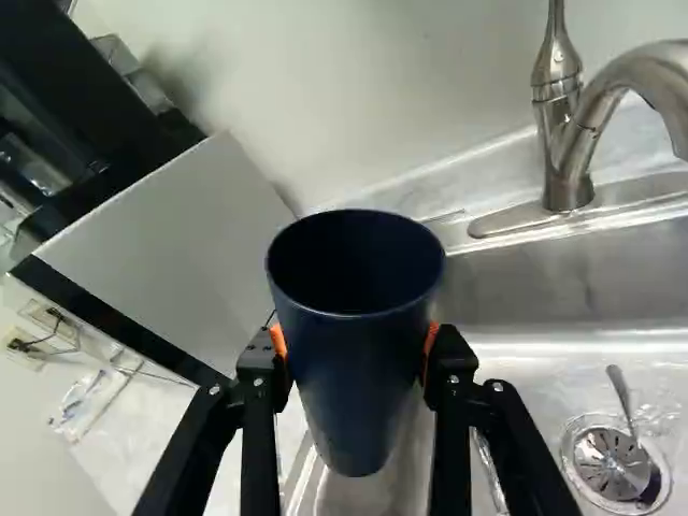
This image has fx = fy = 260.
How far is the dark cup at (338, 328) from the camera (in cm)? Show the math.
True size ≈ 14.3 cm
Edges: (313, 436), (367, 210)
Size in pixels = √((367 − 313)² + (436 − 210)²) = 232 px
Depth = focal length × true size / size in pixels = 260 × 14.3 / 232 = 16.0 cm
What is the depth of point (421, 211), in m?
0.509
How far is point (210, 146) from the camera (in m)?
0.436
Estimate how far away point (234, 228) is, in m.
0.452
